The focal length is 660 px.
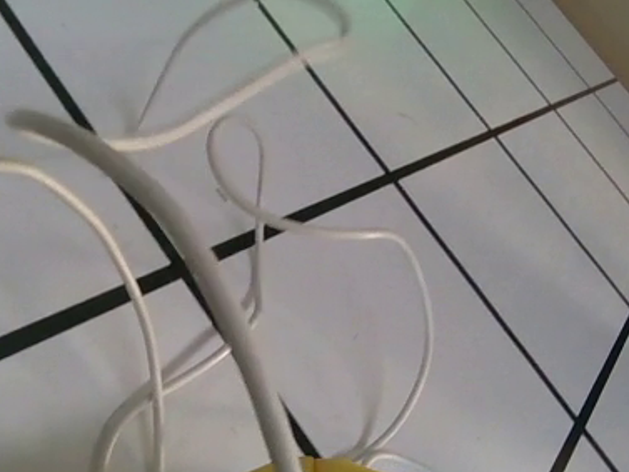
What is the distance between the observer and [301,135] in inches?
8.01

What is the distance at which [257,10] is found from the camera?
0.230 meters

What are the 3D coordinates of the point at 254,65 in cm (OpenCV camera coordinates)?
(-1.9, -5.4, 21.0)

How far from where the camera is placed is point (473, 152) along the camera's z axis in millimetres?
277

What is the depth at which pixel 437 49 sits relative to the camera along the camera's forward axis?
12.58 inches

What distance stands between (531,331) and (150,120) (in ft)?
0.471

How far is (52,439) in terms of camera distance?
10.7 centimetres

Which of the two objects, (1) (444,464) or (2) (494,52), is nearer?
(1) (444,464)

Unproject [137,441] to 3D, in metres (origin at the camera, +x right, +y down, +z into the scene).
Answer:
(-0.032, 0.037, 0.117)

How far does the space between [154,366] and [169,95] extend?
0.080 meters

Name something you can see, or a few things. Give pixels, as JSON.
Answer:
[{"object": "whitish cable", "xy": [202, 267]}]

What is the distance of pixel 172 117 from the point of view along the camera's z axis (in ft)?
0.563

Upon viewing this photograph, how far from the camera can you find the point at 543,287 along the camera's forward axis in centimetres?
24.9

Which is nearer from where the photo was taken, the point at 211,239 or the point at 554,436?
the point at 211,239

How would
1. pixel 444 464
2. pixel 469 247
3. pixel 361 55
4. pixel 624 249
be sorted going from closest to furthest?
pixel 444 464 < pixel 469 247 < pixel 361 55 < pixel 624 249

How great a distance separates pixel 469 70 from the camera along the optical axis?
0.330m

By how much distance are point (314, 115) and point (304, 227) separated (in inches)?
2.06

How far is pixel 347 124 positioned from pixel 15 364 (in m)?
0.144
